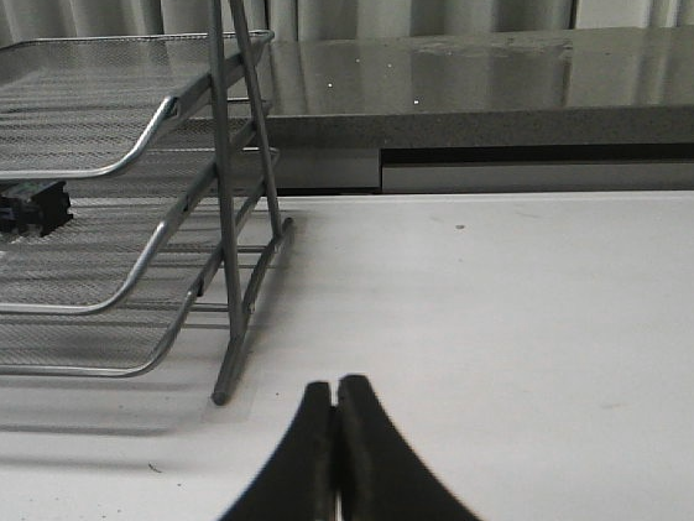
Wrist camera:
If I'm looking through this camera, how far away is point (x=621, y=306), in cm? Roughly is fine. 47
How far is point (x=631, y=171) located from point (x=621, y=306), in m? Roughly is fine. 0.25
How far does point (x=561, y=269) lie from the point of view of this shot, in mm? 527
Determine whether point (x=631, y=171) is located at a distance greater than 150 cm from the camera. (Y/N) N
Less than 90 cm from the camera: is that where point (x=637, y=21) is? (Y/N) N
